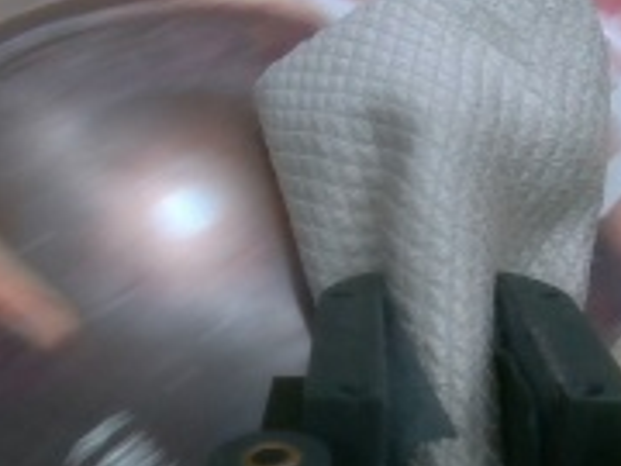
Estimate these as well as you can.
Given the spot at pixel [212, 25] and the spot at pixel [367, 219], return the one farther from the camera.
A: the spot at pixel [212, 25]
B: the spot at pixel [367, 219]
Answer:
A
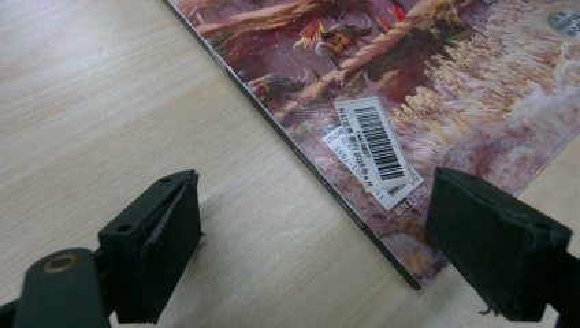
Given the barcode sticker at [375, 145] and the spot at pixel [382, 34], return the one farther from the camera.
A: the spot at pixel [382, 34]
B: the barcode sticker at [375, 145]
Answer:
A
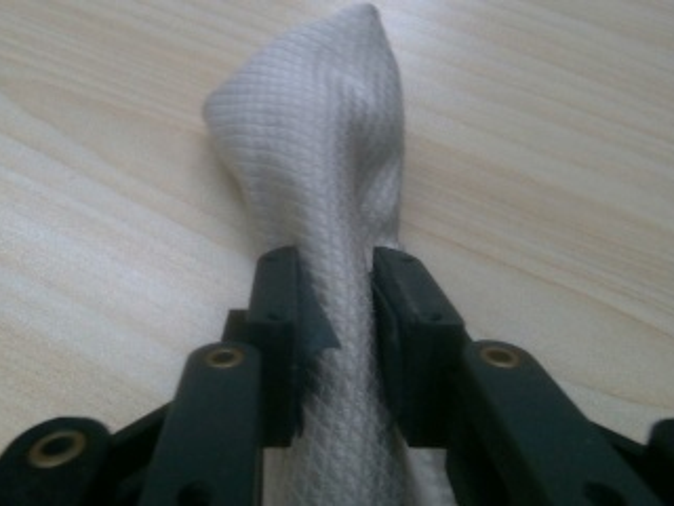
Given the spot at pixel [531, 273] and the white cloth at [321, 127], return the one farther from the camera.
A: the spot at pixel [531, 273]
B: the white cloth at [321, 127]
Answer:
A
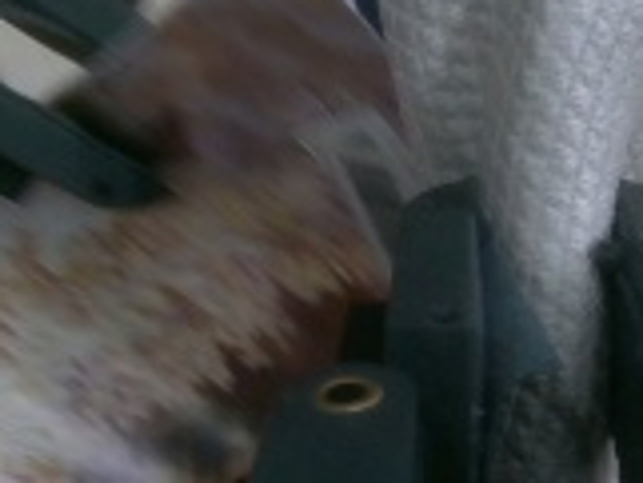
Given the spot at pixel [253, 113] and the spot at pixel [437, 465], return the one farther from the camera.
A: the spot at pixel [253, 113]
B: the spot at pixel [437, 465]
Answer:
A
